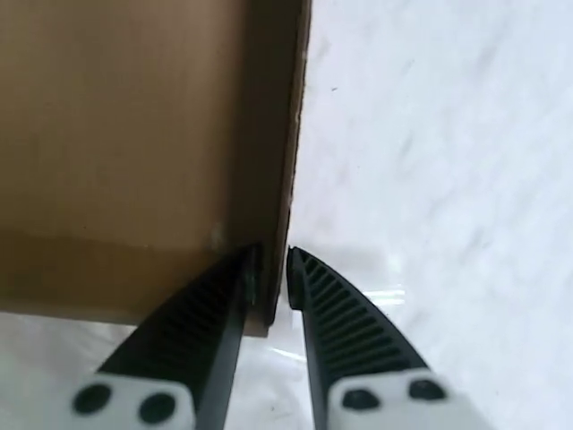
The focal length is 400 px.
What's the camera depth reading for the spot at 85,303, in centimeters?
about 15.2 cm

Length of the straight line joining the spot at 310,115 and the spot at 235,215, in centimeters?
about 4.6 cm

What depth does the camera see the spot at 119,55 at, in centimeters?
about 14.3 cm

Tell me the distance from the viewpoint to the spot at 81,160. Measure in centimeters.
about 14.7 cm

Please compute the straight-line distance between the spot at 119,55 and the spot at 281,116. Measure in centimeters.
about 6.1 cm

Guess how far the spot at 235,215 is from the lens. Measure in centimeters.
about 14.9 cm

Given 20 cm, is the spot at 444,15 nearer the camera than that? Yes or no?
yes

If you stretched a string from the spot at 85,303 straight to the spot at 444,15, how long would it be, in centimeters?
about 16.8 cm

